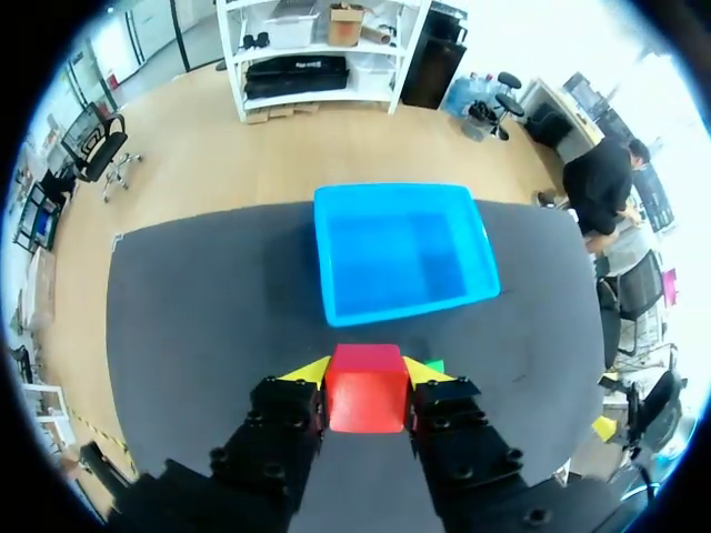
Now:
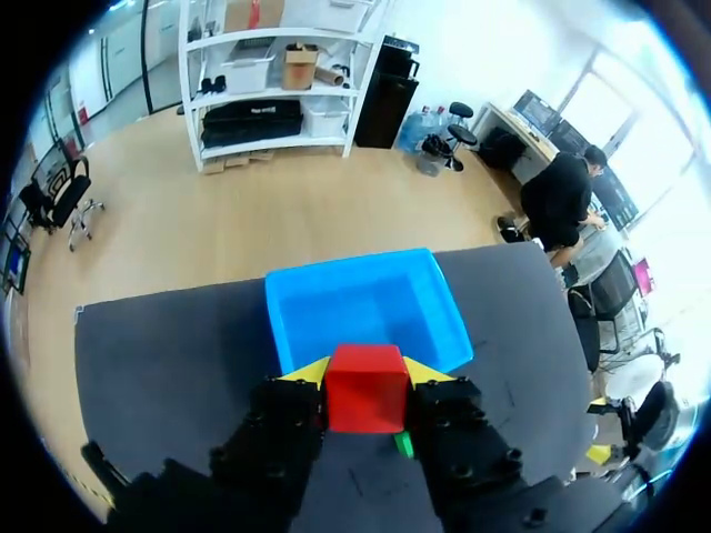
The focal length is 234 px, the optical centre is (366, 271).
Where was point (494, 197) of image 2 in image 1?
[537, 171]
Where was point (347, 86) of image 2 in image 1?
[393, 45]
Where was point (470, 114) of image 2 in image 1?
[518, 86]
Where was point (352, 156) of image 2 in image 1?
[398, 113]
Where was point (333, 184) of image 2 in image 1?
[378, 138]
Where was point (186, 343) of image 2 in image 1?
[228, 257]
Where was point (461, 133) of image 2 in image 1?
[508, 103]
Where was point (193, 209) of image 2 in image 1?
[235, 156]
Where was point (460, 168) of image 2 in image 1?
[505, 137]
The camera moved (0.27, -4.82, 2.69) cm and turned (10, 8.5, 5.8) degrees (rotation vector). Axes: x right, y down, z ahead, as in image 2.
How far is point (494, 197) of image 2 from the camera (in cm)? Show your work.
In image 1: (537, 171)
Lens distortion: too large to triangulate
Depth ≈ 194.9 cm
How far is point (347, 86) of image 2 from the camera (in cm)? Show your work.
In image 1: (393, 45)
Lens distortion: too large to triangulate
Depth ≈ 114.3 cm
